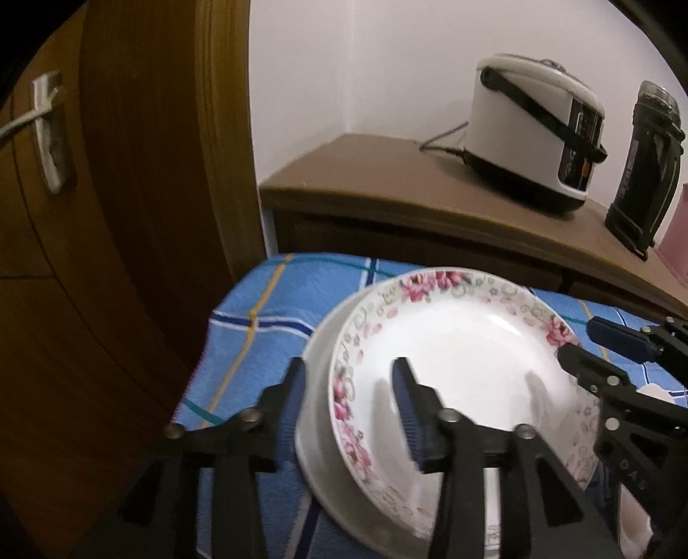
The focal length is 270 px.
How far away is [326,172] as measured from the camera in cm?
28.6

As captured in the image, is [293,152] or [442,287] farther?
[293,152]

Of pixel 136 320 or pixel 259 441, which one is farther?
pixel 136 320

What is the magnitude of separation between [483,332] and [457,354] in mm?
29

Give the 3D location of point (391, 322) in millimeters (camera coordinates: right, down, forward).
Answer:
(28, 16, 161)

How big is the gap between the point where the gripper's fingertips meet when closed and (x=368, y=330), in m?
0.03

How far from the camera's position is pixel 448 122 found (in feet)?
1.53

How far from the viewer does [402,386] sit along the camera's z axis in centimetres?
9.7

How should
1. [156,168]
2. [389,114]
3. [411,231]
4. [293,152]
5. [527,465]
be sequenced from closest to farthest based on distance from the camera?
[527,465]
[156,168]
[411,231]
[293,152]
[389,114]

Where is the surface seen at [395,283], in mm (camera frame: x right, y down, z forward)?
(31, -8, 163)

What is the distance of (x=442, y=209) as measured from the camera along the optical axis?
0.23 meters

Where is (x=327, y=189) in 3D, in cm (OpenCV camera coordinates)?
(-1.8, -10.5, 24.5)

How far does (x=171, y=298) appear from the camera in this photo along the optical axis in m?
0.29

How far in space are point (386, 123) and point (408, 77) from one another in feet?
0.42

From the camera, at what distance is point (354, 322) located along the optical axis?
139mm

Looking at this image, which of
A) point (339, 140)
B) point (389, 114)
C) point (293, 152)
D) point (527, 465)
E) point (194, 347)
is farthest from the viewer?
point (389, 114)

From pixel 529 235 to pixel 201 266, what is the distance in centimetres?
33.5

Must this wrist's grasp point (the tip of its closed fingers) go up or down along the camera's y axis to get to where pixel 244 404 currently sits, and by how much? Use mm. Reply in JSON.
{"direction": "down", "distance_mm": 26}

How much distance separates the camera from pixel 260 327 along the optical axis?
7.24 inches

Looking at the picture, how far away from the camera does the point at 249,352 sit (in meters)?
0.17

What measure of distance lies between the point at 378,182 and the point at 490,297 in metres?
0.17

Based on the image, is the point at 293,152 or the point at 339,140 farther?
the point at 339,140

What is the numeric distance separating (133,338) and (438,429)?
43.5 centimetres

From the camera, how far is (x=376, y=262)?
233 millimetres

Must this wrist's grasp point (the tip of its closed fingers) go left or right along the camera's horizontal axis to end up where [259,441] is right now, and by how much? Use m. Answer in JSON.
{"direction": "left", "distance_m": 0.025}

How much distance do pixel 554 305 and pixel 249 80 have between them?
354mm

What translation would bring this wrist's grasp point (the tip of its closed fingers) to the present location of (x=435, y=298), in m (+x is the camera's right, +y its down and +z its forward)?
(0.062, -0.034, 0.046)
